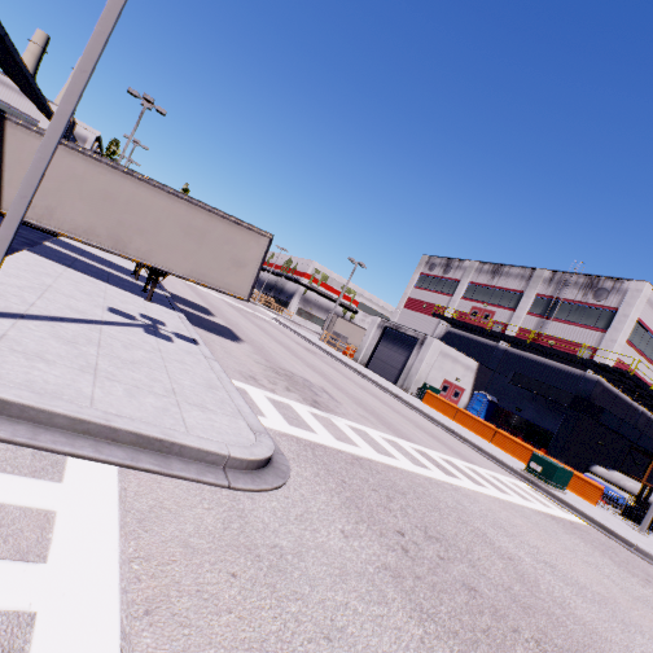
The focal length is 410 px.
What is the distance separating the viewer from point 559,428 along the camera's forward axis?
99.5 feet

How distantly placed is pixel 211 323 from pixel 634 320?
2938 centimetres

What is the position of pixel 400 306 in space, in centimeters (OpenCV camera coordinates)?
(911, -238, 5053)

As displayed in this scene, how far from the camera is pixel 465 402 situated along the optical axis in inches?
1418

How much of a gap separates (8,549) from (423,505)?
7189 mm

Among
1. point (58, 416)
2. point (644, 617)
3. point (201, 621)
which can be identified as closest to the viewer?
point (201, 621)

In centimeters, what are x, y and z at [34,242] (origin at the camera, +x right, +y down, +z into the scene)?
(-1369, -390, 1952)

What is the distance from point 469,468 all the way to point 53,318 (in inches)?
544

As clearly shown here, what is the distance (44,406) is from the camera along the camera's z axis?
14.8 feet

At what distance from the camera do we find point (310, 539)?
5.05m

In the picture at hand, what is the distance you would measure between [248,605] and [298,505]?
2264mm

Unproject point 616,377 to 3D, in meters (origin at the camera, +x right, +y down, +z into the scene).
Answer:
(20.05, 3.58, 28.61)

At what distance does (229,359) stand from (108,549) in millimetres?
10161

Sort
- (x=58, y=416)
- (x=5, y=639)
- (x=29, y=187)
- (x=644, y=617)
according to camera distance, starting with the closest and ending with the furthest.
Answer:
(x=5, y=639)
(x=58, y=416)
(x=29, y=187)
(x=644, y=617)

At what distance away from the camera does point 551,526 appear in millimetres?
12227

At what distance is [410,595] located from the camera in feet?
16.1

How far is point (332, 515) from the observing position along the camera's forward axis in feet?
19.7

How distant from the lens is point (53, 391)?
498cm

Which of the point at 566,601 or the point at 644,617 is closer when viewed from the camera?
the point at 566,601

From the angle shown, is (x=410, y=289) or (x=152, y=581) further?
(x=410, y=289)

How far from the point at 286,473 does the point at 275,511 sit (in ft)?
3.83

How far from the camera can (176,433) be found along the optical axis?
544 centimetres
